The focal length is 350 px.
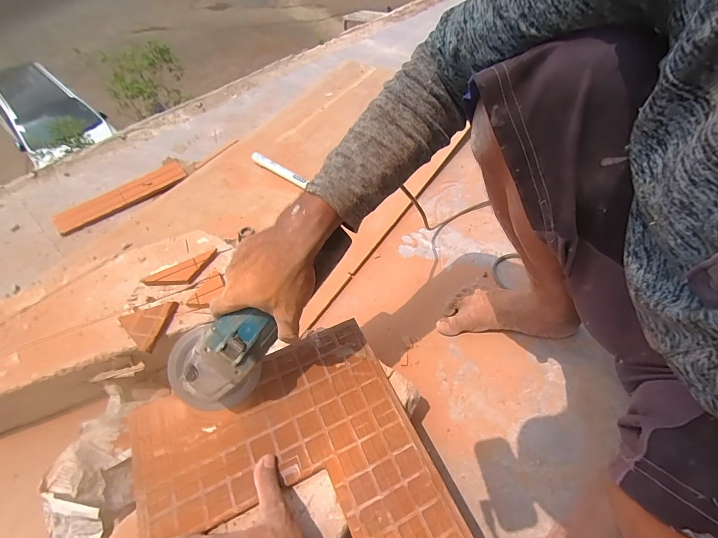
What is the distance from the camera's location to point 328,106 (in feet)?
3.48

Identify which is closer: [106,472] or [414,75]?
[414,75]

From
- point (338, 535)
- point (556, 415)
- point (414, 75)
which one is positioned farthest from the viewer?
point (556, 415)

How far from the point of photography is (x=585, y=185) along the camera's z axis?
26.3 centimetres

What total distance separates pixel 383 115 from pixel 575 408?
0.50 metres

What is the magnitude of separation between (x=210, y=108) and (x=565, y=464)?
1324mm

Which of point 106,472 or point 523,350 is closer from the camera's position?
point 106,472

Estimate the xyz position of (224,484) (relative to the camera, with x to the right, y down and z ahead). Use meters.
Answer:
(-0.145, 0.233, 0.373)

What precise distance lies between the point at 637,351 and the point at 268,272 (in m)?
0.39

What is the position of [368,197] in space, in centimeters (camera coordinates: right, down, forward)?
(1.0, -7.0, 33.7)

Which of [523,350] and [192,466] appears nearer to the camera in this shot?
[192,466]

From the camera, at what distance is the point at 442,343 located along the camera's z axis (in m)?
0.58

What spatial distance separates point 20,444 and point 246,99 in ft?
3.54

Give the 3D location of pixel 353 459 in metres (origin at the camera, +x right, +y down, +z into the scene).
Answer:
(-0.007, 0.212, 0.385)

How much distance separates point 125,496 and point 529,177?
56.1cm

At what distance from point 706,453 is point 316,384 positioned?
35.1 cm

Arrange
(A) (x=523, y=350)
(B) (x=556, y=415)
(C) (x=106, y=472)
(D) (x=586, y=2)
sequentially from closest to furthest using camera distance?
(D) (x=586, y=2) < (C) (x=106, y=472) < (B) (x=556, y=415) < (A) (x=523, y=350)

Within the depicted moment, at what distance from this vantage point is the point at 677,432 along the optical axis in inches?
7.64

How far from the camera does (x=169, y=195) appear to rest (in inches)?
33.27

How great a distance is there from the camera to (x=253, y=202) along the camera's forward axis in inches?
32.38

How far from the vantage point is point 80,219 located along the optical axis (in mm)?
790

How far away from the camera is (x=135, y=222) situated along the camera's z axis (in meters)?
0.80

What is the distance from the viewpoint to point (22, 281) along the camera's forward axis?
69.0 cm
